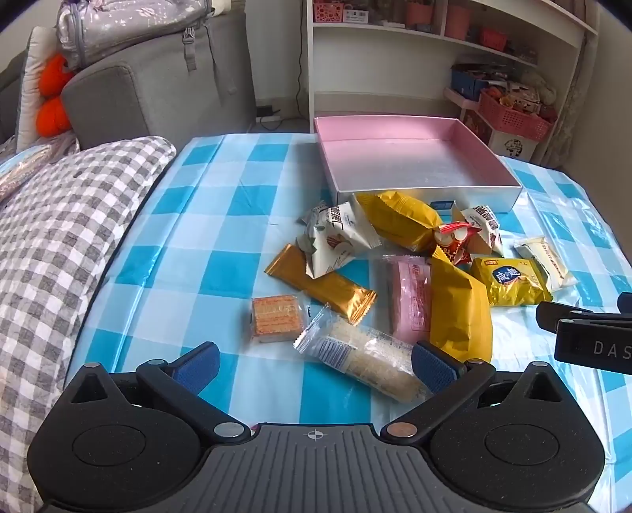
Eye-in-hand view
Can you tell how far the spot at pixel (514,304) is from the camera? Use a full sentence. The range from the camera to the spot at pixel (514,304) is 247 millimeters.
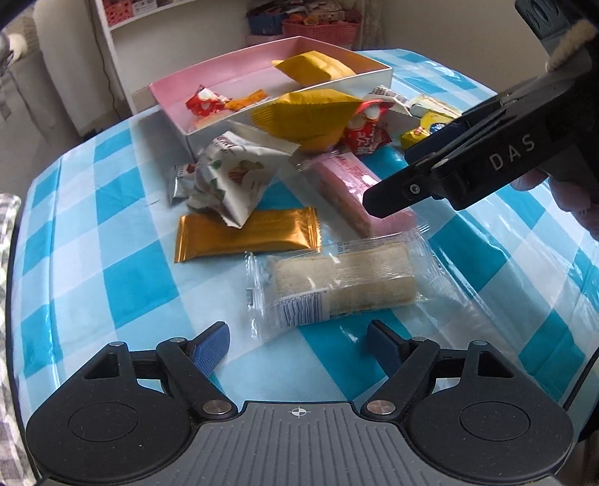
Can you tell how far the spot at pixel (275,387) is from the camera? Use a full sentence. The range from the camera to the spot at pixel (275,387) is 142 millimeters.
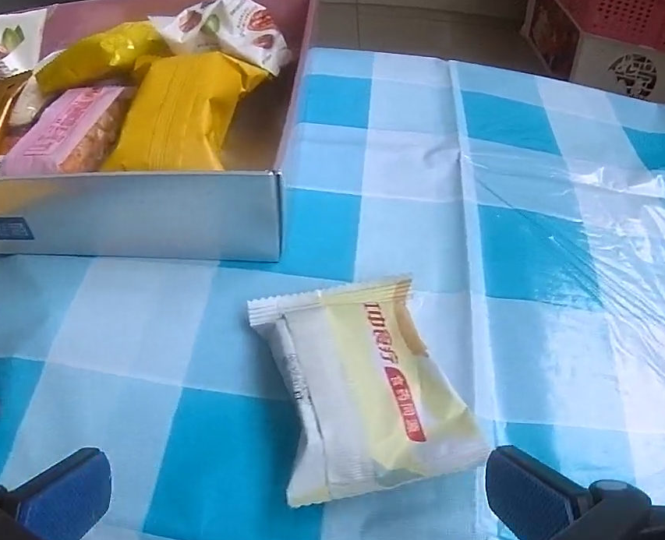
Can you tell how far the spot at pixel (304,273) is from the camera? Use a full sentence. The range from the camera to the spot at pixel (304,273) is 235 millimeters.
